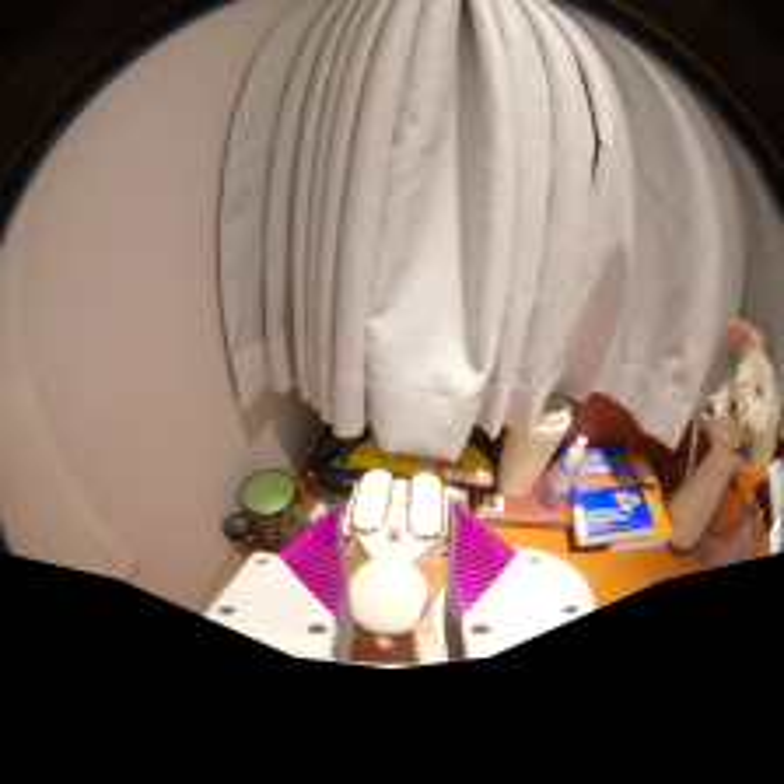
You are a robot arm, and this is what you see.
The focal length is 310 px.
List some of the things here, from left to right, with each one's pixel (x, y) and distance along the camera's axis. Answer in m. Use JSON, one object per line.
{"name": "green mug", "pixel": [274, 509], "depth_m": 0.336}
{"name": "yellow object", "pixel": [470, 467], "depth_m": 0.407}
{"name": "red book", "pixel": [491, 505], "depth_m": 0.429}
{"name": "white paper cup", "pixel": [523, 460], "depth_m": 0.395}
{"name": "clear spray bottle", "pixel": [565, 470], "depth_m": 0.371}
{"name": "blue orange book", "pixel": [607, 495], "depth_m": 0.383}

